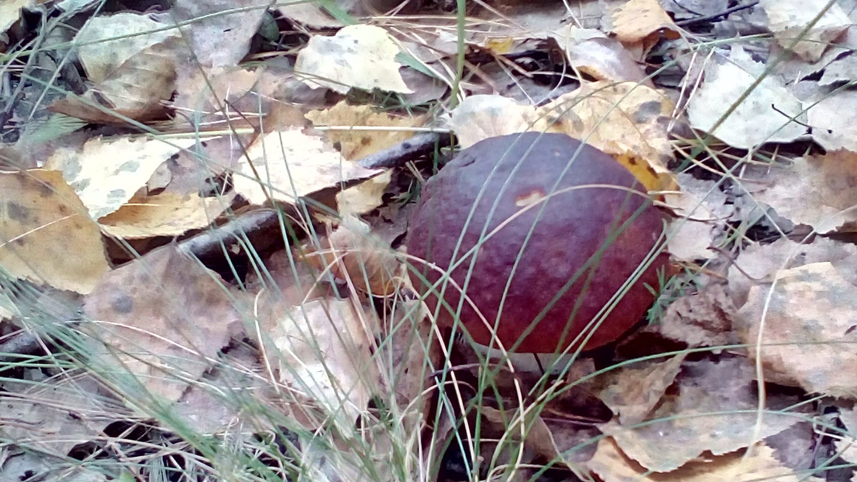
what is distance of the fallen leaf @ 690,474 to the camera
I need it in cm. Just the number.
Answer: 32.3
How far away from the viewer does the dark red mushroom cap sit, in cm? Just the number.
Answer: 33.5
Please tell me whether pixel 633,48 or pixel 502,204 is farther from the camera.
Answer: pixel 633,48
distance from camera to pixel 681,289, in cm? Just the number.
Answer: 38.5
